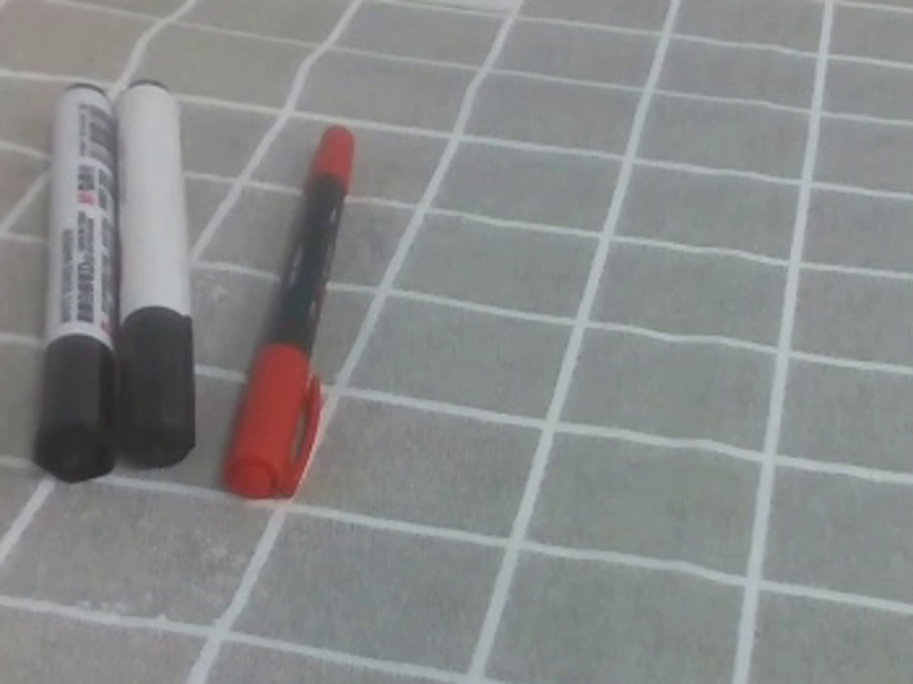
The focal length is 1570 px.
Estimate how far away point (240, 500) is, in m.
0.321
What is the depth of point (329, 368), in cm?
35.5
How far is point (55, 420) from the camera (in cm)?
31.9
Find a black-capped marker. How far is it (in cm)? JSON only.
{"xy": [154, 342], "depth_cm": 33.7}
